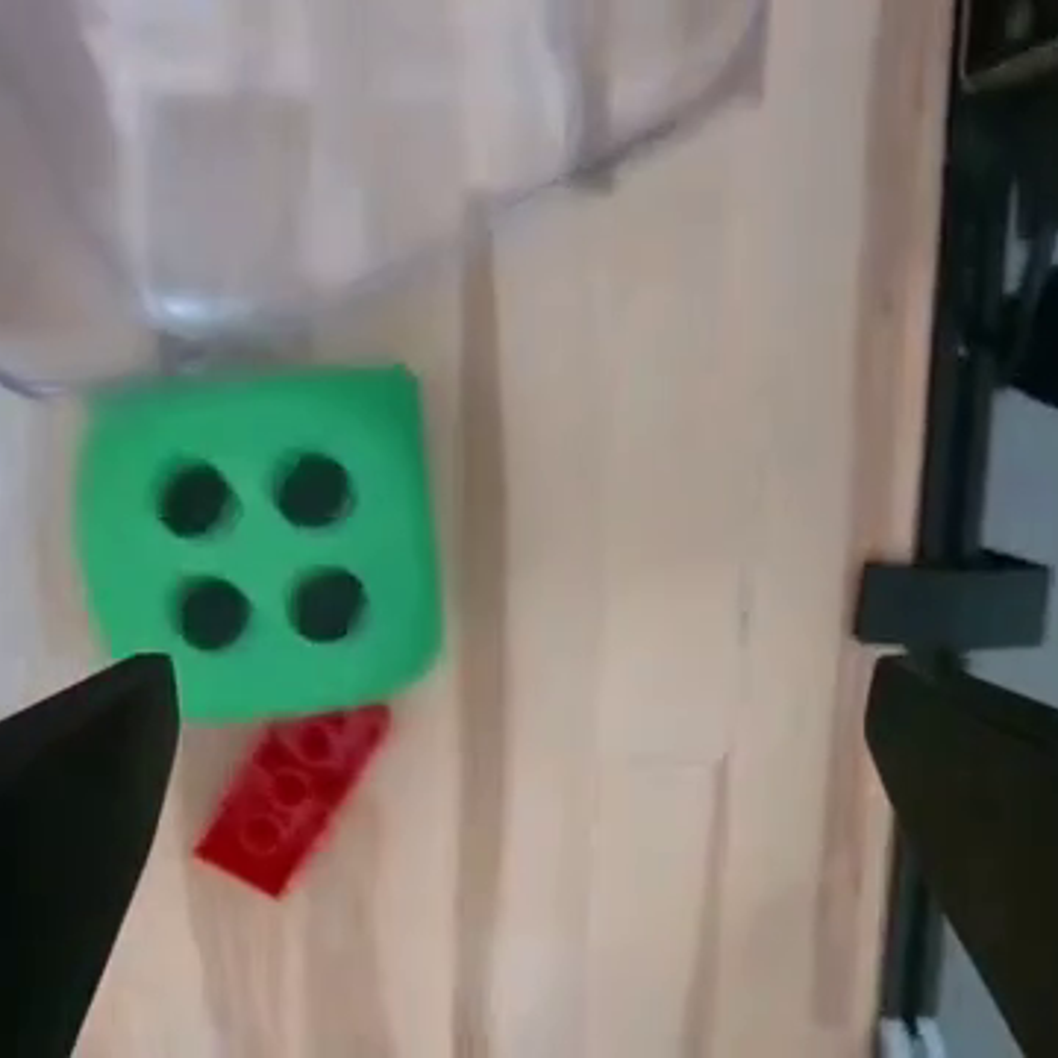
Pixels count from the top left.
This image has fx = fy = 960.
Hey, how wide's the green die? Tell me briefly. Answer: It measures about 8.0 cm.
Please report the distance between the lens and the red brick. Tell me briefly. Answer: Depth: 28.0 cm.
Quick check: how far is the green die at (257, 545) from the red brick at (289, 794)? Tell me briefly. Answer: Somewhere around 10.3 cm.
